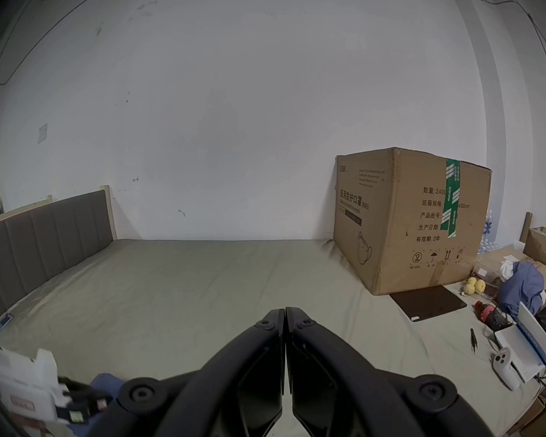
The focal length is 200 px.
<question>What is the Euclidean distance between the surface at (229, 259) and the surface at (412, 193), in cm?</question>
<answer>About 80.1 cm.</answer>
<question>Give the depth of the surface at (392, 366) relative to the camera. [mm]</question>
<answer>The surface at (392, 366) sits about 330 mm away.</answer>
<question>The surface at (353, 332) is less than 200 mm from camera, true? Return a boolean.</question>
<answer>False</answer>
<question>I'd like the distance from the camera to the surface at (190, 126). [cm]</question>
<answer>The surface at (190, 126) sits about 105.7 cm away.</answer>
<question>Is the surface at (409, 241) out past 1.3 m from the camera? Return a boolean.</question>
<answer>False</answer>
